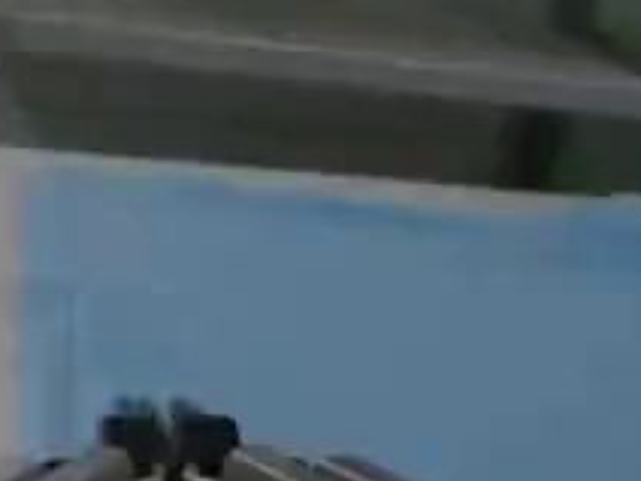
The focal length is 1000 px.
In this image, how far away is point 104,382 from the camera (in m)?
0.341

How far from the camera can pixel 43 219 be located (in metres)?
0.444

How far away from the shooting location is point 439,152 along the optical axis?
1642 mm

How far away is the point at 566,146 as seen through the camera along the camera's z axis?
1679 mm

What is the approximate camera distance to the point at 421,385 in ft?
1.303

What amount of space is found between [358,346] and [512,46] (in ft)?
3.294

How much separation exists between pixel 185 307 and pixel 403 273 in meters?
0.123

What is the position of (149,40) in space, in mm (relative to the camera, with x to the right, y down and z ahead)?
(-182, -211, 1037)

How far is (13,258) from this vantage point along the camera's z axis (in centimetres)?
40.1

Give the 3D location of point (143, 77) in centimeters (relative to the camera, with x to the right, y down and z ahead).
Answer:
(-25.7, -23.5, 141.5)

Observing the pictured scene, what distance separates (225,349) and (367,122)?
3.989 feet

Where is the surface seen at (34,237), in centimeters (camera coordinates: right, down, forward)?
(-12.6, -0.1, 42.6)

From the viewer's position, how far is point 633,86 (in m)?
1.303

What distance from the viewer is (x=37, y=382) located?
33.0cm

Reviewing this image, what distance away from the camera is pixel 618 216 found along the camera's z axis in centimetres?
64.1
